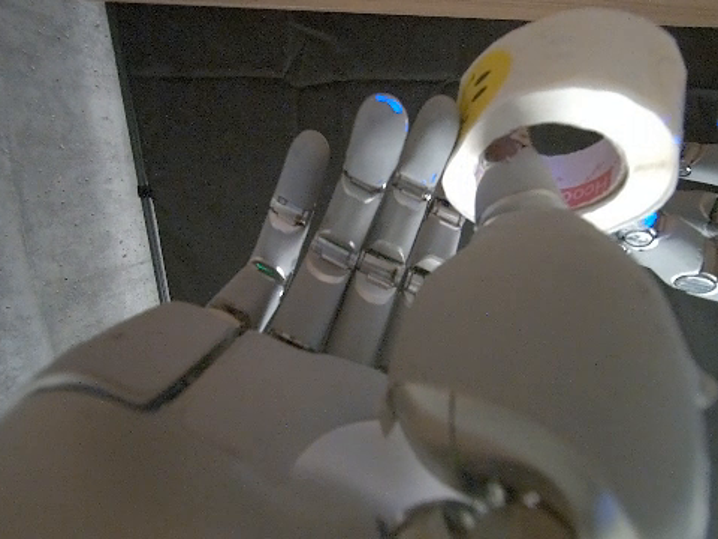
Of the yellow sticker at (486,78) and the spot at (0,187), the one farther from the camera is the spot at (0,187).
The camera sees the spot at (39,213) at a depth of 25 in.
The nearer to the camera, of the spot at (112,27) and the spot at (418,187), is the spot at (418,187).
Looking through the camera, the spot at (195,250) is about 31 in away.
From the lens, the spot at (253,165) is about 27 in away.
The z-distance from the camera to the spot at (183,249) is 32 in.
